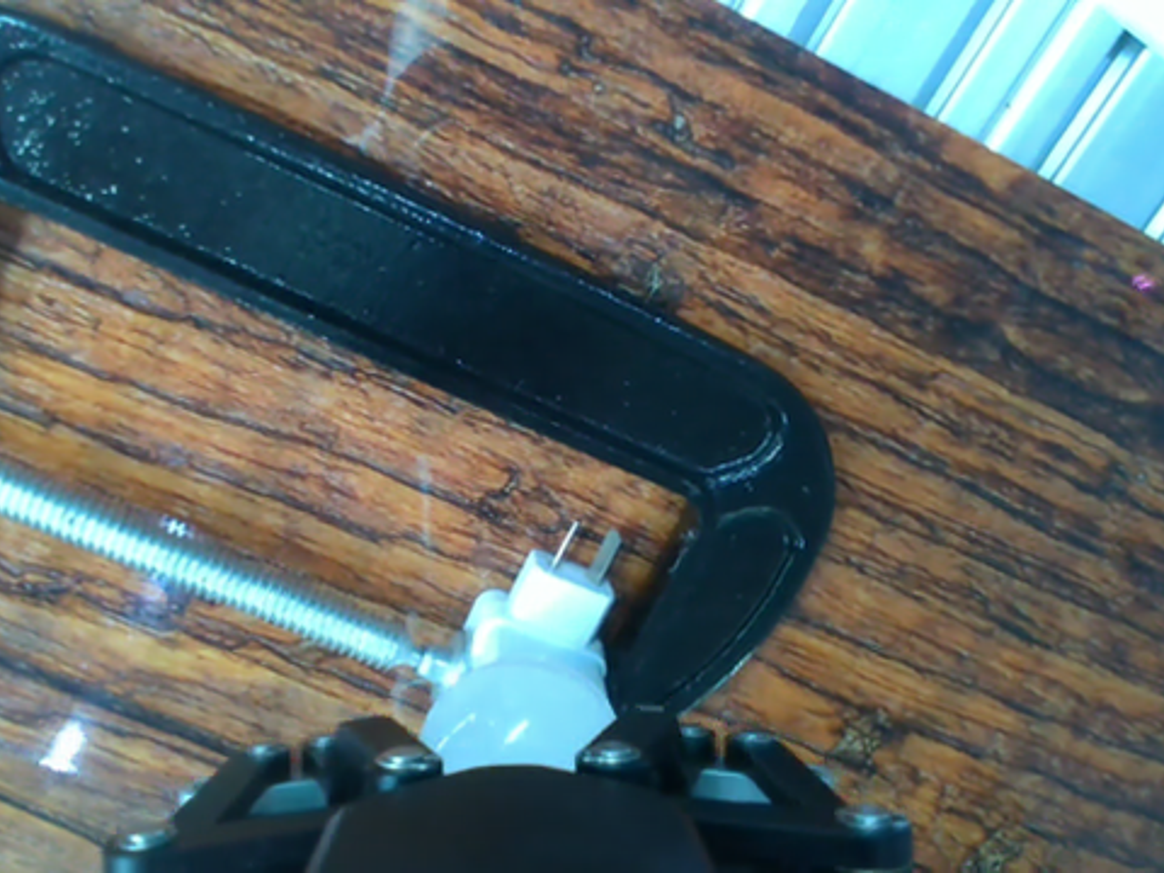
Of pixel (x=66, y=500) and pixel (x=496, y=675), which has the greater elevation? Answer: Pixel (x=496, y=675).
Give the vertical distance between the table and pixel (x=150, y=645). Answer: Approximately 0 millimetres.
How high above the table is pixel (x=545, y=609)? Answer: Approximately 18 millimetres.
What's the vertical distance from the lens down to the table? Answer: Approximately 303 millimetres.
